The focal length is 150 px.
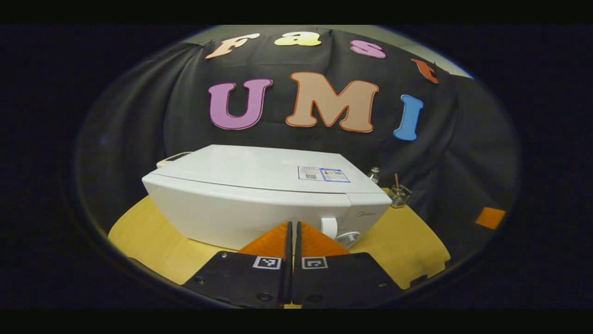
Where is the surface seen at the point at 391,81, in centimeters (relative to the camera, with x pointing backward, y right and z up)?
(-40.8, 39.1, 41.0)

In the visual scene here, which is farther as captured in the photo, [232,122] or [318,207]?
[232,122]

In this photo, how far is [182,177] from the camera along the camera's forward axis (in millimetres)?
170

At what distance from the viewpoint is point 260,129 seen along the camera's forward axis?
22.28 inches

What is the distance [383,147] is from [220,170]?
0.63 m

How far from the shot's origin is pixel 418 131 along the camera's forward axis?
1.567 ft

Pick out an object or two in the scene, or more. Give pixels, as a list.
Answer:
- table [148, 232]

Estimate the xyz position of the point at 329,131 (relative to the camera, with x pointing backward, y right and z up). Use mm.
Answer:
(-559, 130, 173)

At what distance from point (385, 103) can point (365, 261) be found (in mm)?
638

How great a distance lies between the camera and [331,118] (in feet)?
1.75

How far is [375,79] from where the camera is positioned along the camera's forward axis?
1.429ft

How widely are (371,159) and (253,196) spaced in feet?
1.94

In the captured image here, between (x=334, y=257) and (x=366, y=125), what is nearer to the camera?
(x=334, y=257)

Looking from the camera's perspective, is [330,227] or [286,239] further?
[330,227]

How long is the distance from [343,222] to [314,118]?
0.46m

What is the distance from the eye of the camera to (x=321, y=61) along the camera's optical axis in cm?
43.6

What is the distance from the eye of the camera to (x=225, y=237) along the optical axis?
213 mm

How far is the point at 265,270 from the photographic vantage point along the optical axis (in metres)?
0.06
